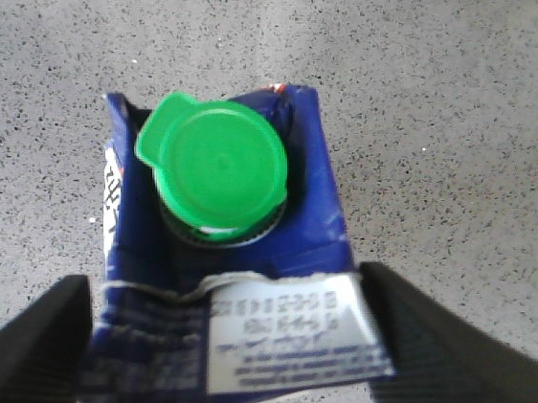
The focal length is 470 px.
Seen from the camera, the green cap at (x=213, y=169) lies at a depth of 10.7 cm.
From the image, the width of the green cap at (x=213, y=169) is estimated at 3.8 cm.
